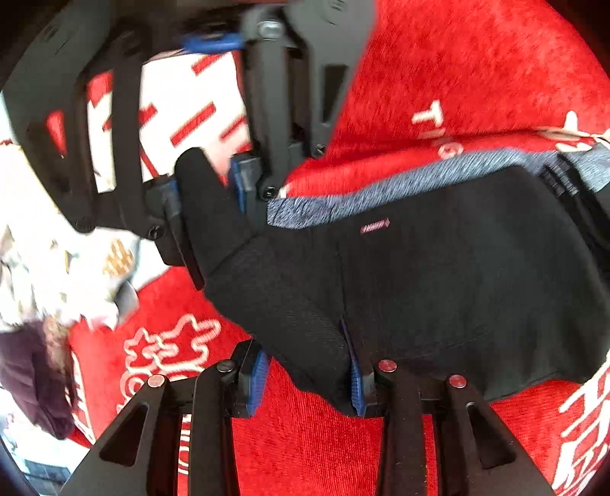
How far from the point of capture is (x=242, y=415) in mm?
71

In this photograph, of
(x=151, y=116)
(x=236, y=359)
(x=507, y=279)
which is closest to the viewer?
(x=236, y=359)

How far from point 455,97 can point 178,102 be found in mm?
355

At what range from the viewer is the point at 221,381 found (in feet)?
0.240

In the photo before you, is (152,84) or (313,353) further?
(152,84)

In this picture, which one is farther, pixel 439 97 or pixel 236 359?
pixel 439 97

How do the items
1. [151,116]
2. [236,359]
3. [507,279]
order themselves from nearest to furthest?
1. [236,359]
2. [507,279]
3. [151,116]

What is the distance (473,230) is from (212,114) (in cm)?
33.6

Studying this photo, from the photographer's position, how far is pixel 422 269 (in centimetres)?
18.9

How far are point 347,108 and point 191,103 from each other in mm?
203

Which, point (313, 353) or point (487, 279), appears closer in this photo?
point (313, 353)

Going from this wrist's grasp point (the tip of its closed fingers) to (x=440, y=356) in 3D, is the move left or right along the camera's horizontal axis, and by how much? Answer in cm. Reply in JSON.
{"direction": "right", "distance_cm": 10.8}

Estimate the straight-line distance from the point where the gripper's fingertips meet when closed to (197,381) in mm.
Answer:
72

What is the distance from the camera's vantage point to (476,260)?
0.173 metres

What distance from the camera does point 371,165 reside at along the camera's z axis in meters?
0.255

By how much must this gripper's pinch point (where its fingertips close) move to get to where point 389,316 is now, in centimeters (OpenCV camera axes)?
(6.8, 1.1, 4.8)

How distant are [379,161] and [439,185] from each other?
76 mm

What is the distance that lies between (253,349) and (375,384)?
0.053m

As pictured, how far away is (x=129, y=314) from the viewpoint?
303 millimetres

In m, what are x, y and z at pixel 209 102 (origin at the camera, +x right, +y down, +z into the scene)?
(-0.125, -0.206, 0.240)

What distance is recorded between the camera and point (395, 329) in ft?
0.567

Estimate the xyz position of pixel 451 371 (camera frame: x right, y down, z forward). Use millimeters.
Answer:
(115, 87, 144)

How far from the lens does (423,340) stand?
163 millimetres

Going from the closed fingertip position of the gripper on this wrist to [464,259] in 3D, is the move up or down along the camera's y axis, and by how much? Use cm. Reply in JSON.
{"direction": "up", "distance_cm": 3.5}

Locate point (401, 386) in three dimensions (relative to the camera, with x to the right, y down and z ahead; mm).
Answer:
(33, 44, 68)

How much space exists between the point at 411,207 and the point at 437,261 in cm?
6.5

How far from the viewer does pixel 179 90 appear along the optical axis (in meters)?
0.220
